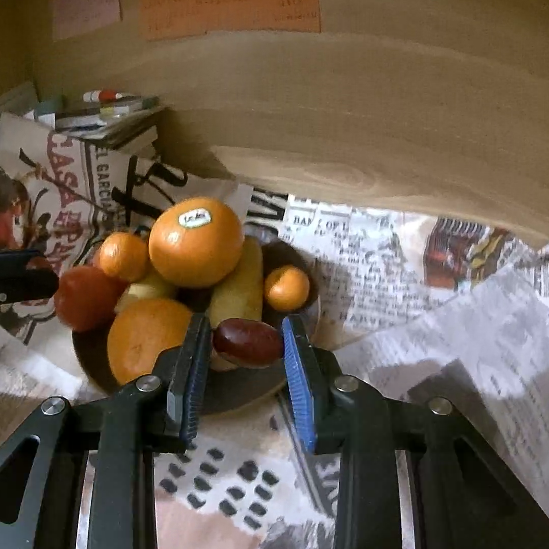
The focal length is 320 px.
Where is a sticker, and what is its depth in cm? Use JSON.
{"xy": [200, 217], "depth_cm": 19.4}
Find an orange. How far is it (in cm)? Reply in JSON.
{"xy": [194, 244], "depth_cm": 19.1}
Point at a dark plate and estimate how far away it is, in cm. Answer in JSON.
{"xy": [231, 390], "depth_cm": 18.2}
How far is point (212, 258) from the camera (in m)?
0.196
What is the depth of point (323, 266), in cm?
29.3
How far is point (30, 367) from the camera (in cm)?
20.3
